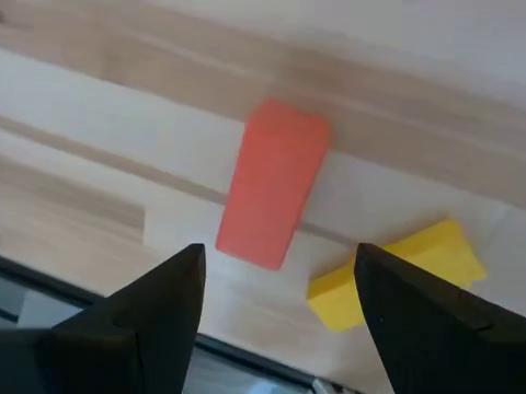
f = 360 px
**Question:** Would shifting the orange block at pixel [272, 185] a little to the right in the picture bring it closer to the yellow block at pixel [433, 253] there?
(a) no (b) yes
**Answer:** b

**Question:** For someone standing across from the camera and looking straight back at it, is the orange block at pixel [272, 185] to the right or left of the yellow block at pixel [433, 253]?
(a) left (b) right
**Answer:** b

